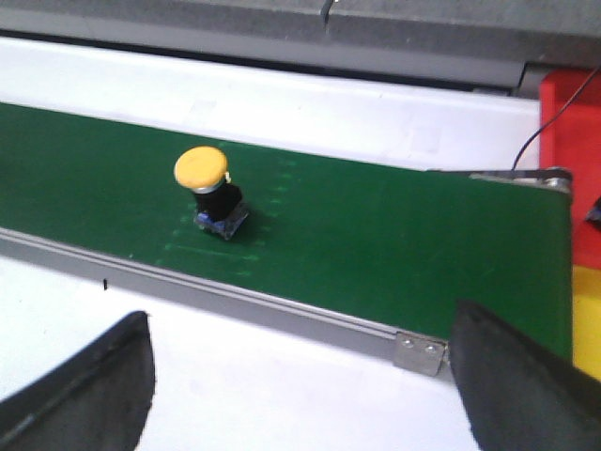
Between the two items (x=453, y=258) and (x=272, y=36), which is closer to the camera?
(x=453, y=258)

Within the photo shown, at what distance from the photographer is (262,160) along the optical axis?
0.422 m

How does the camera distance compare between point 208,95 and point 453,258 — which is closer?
point 453,258

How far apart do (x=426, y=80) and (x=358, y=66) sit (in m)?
0.085

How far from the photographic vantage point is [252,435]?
1.163ft

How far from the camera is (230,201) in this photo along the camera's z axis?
35.4cm

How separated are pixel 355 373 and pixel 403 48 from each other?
35.3 cm

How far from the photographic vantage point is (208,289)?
370 mm

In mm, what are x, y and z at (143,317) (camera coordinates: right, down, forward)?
(-36, 24, 109)

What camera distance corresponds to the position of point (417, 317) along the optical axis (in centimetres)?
32.2

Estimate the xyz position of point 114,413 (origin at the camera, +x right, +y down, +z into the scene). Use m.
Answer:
(-0.036, 0.039, 0.091)

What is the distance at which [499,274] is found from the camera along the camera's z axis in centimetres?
33.4

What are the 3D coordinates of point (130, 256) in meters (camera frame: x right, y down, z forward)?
(-0.136, 0.034, 0.376)

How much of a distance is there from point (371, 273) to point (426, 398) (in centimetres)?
10.6

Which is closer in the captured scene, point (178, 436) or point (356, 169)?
point (178, 436)

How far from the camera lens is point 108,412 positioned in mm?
89

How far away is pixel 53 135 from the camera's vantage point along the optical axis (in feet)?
1.550

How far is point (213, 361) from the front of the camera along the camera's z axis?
391 millimetres

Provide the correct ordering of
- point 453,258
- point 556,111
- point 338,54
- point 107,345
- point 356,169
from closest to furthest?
1. point 107,345
2. point 453,258
3. point 356,169
4. point 556,111
5. point 338,54

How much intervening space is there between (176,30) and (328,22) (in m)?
0.210

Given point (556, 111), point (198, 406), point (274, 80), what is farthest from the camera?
point (274, 80)

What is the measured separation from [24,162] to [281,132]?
0.265 m

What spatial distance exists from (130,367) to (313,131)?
0.459 metres
